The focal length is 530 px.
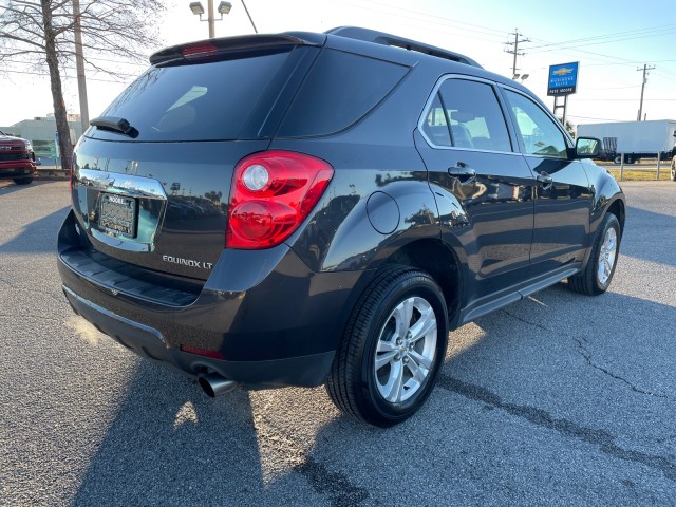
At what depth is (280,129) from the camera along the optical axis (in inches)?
84.1

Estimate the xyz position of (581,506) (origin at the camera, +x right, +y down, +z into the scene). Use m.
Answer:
(0.96, 1.00, 2.08)

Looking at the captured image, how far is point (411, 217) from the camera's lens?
8.11 ft

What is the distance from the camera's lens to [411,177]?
252 cm

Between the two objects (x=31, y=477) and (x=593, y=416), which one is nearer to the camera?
(x=31, y=477)

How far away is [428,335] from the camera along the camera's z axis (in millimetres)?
2775

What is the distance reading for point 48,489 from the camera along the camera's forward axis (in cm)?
213

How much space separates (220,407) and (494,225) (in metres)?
1.87

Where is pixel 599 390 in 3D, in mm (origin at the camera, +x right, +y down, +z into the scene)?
(1510, 790, 3047)

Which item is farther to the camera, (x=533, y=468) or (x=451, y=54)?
(x=451, y=54)

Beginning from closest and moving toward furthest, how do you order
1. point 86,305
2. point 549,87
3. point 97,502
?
point 97,502, point 86,305, point 549,87

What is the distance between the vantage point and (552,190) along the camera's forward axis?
12.4ft

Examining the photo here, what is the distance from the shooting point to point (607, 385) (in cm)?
312

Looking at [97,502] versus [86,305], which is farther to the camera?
[86,305]

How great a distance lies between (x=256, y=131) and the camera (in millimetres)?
2148

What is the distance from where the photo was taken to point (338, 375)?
7.84 feet

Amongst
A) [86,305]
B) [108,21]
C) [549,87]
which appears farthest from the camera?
[549,87]

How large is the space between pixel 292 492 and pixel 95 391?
1.41 metres

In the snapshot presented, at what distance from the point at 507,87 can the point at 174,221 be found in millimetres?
2536

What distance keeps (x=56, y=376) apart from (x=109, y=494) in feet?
4.10

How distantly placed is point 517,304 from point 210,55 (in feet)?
10.8

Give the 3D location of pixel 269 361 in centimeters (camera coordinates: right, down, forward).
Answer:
(-27, 43, 212)

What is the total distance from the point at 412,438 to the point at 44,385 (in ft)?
6.78
